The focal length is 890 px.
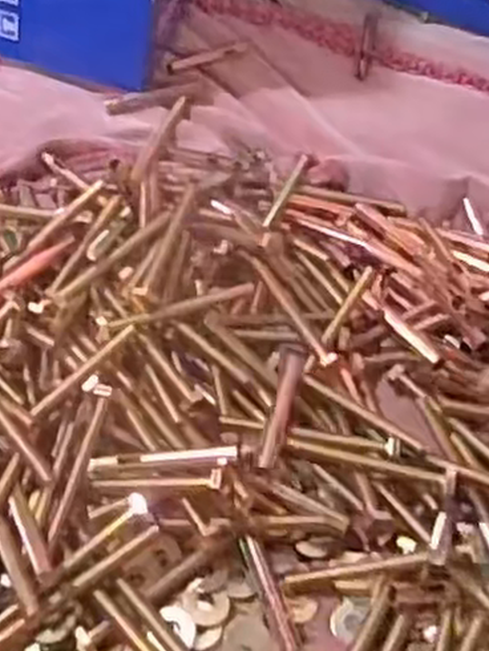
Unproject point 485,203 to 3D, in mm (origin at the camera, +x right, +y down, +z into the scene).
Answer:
(182, -94, 692)

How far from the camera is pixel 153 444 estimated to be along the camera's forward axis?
0.52 meters

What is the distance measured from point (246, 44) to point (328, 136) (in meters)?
0.13

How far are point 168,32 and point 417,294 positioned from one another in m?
0.31

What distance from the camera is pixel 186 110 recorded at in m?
0.73

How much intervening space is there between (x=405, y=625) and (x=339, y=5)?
588 mm

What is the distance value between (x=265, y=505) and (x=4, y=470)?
0.15 metres

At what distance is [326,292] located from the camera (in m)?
0.63

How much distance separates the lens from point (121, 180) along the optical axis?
0.59 metres

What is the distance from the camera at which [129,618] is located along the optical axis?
47.2 centimetres

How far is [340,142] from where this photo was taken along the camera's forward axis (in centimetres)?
73.8

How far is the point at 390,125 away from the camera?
0.77m

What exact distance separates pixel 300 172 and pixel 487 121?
0.20 metres

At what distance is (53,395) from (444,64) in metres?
0.50

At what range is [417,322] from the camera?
616 mm

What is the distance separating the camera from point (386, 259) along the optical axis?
64.8 centimetres

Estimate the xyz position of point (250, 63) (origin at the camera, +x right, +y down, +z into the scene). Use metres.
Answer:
(0.006, -0.236, 0.782)

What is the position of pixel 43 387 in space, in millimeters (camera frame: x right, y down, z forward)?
(-123, 37, 540)
